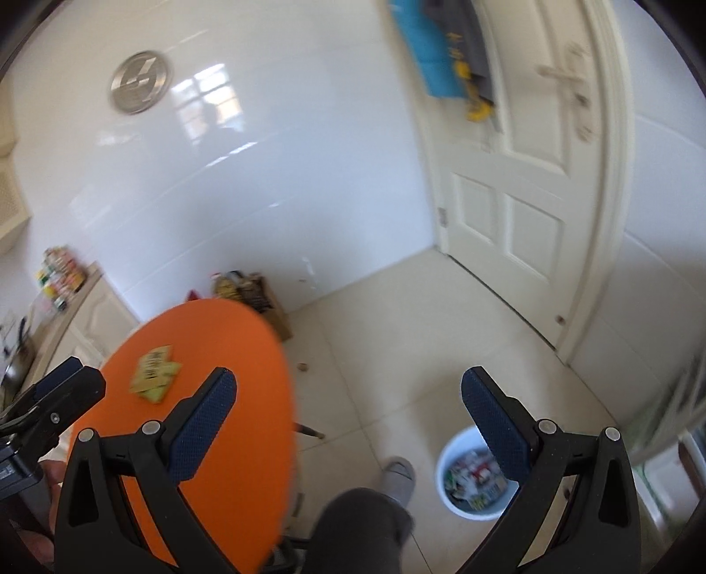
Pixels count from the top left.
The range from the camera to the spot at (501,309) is 110.3 centimetres.
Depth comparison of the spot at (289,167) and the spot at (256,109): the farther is the spot at (289,167).
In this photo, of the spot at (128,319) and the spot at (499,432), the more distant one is the spot at (128,319).
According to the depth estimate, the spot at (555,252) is 70.6 centimetres from the camera.
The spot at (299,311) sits 150.2 centimetres from the camera.
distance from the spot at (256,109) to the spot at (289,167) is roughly 31.3 centimetres
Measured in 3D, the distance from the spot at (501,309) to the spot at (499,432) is 122.4 centimetres.
